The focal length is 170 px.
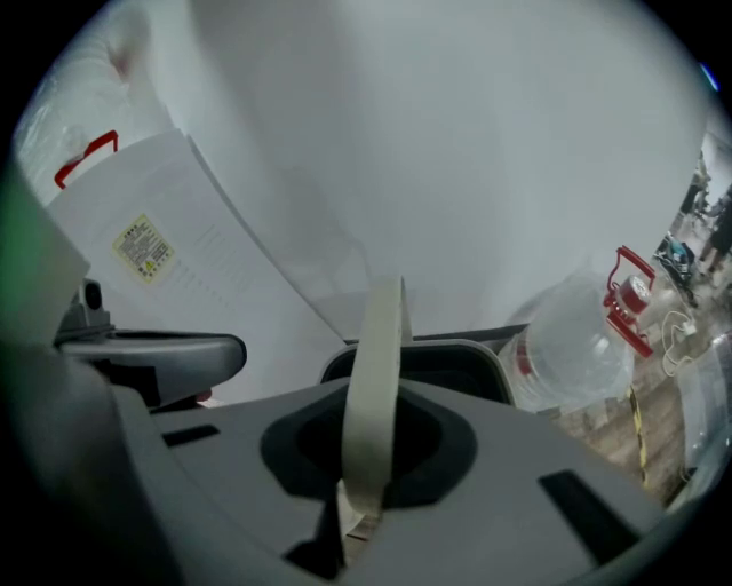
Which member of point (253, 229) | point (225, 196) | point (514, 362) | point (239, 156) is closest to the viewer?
point (239, 156)

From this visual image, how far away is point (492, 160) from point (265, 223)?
0.381 meters

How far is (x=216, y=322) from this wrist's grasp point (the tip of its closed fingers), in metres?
0.244

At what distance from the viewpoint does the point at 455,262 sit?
32.0cm

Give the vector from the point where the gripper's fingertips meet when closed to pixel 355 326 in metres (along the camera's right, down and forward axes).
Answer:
(-0.040, 0.059, 0.445)

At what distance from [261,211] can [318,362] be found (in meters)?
0.408

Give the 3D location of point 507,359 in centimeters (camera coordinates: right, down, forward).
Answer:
(42.3, 20.8, 42.5)

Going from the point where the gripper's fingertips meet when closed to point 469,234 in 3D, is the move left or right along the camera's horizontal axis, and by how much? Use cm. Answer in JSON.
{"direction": "right", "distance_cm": 18.2}

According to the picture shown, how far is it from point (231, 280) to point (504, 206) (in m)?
0.465

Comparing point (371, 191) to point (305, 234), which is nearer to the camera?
point (371, 191)

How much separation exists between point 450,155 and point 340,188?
0.161 meters

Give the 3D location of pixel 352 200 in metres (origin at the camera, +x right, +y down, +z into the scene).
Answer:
(-0.026, -0.141, 0.245)

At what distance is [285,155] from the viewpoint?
19.0 cm

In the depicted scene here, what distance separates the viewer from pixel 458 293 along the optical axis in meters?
0.391

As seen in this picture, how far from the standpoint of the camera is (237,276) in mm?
252

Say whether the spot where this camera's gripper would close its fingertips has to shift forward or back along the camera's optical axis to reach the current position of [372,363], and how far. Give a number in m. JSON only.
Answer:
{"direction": "back", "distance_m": 0.023}

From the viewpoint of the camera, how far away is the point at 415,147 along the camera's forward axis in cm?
17.9

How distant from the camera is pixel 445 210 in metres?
0.242

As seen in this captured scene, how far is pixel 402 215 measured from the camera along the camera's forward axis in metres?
0.258

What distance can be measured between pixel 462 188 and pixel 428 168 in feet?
0.196

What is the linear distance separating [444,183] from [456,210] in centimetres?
4.9

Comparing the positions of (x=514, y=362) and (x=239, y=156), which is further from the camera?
(x=514, y=362)

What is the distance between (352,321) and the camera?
524 mm

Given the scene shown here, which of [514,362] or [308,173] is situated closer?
[308,173]

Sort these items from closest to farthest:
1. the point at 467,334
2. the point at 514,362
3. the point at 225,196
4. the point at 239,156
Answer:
1. the point at 239,156
2. the point at 225,196
3. the point at 514,362
4. the point at 467,334

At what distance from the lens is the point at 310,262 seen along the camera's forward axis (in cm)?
34.8

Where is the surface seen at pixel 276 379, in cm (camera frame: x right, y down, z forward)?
(-18.9, 17.7, 30.2)
